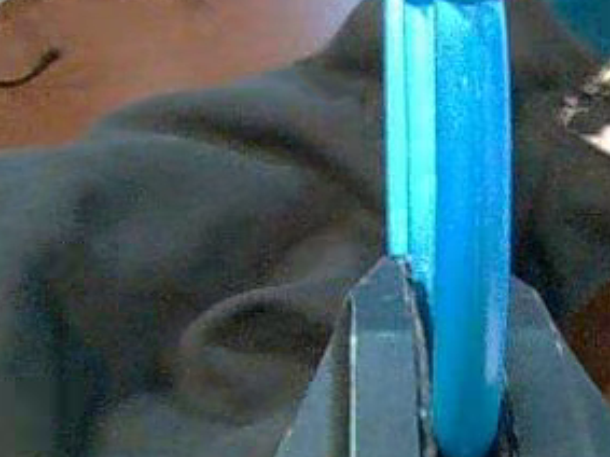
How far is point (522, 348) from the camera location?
8.2 cm

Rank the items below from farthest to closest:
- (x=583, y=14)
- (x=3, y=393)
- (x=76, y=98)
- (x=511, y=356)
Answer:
(x=76, y=98)
(x=3, y=393)
(x=511, y=356)
(x=583, y=14)

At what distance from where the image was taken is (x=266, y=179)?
0.27 m

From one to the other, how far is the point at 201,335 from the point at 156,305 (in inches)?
0.59

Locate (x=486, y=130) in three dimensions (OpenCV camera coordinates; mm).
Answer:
(14, -7, 64)

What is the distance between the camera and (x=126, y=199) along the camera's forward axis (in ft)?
0.78

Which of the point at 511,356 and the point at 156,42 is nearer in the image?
the point at 511,356

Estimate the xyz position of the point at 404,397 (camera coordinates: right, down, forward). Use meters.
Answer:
(0.009, 0.014, 0.075)

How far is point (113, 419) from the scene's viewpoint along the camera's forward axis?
22.3 centimetres

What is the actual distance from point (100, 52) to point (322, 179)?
246 millimetres

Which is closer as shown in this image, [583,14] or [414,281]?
[583,14]

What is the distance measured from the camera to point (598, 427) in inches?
2.98

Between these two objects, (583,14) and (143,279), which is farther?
(143,279)

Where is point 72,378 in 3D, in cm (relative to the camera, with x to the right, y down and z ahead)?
(-5.5, 3.5, 21.4)

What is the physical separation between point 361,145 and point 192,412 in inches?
3.90

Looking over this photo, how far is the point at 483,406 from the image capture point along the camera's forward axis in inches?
2.79

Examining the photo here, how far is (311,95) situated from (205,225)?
7.5 cm

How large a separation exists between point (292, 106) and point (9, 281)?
0.12m

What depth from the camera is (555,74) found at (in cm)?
22.7

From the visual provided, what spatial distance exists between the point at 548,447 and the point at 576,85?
16.9 cm

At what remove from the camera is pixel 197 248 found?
243 millimetres

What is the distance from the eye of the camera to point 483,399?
71mm

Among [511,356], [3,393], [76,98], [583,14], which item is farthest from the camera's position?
[76,98]
